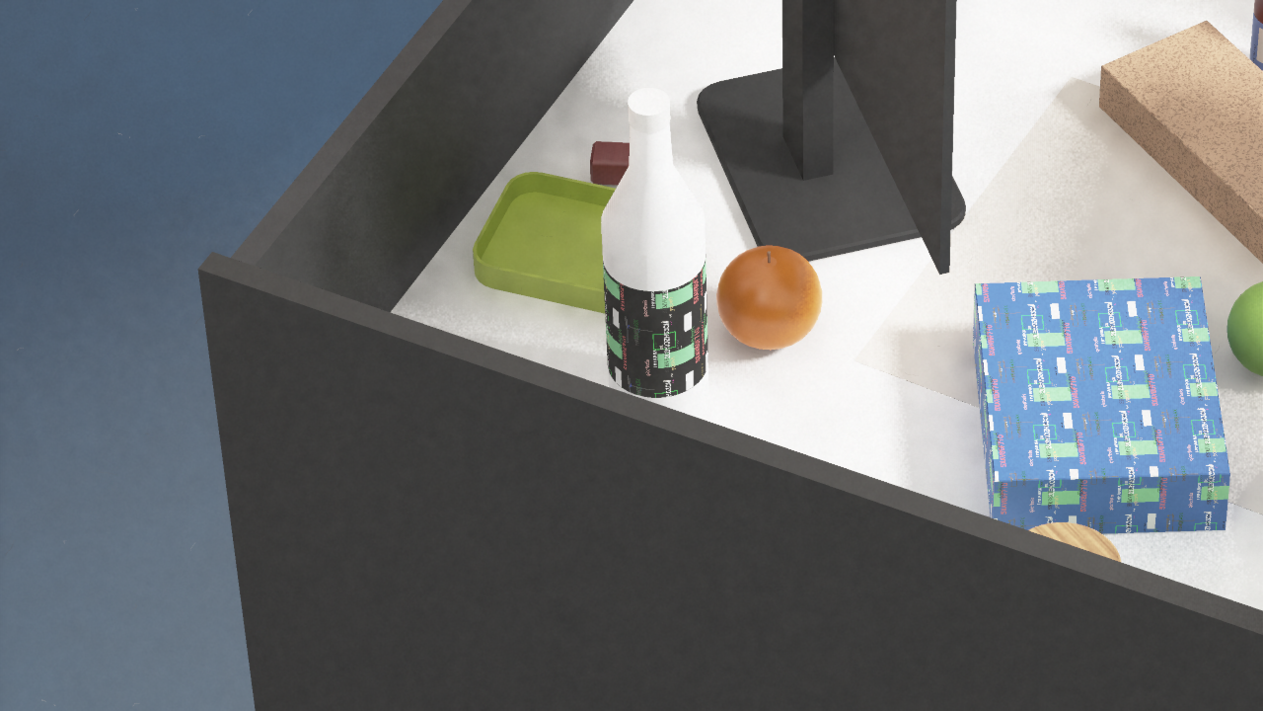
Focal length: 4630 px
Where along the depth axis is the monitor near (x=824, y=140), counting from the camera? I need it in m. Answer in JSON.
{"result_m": 3.65}
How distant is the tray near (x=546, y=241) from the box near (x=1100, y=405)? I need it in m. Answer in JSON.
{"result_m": 0.49}
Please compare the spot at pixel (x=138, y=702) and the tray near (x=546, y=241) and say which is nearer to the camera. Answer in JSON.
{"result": "tray near (x=546, y=241)"}
